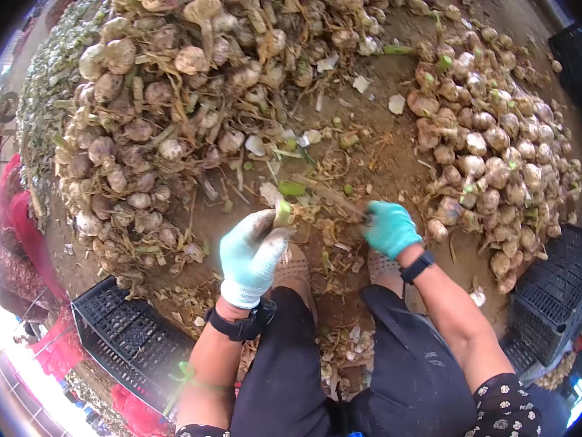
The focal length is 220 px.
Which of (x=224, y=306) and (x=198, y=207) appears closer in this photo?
(x=224, y=306)

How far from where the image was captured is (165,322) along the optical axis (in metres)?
0.595

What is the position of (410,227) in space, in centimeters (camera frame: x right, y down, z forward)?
(17.9, 1.4, 30.2)

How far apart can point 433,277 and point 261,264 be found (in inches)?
9.13

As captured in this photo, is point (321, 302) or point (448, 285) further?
point (321, 302)

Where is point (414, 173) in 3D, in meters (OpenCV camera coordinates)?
(0.258, -0.096, 0.409)

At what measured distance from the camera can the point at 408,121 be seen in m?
0.379

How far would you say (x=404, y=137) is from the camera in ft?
1.291

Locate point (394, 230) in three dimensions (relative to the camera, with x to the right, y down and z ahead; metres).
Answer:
(0.150, 0.017, 0.300)

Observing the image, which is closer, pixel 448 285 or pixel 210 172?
pixel 448 285

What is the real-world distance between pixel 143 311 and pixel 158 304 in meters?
0.073

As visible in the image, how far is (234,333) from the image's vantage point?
24.4 centimetres

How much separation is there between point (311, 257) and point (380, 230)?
196mm

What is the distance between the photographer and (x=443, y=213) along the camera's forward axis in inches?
15.24

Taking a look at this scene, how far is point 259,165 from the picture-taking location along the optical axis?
1.431 feet

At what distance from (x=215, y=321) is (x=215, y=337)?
0.073 ft

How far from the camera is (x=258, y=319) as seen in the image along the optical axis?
0.290 m

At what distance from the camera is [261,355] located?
0.253 meters

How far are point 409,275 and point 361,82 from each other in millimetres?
363

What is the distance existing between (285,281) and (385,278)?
0.205 meters

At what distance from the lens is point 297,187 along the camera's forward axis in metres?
0.433
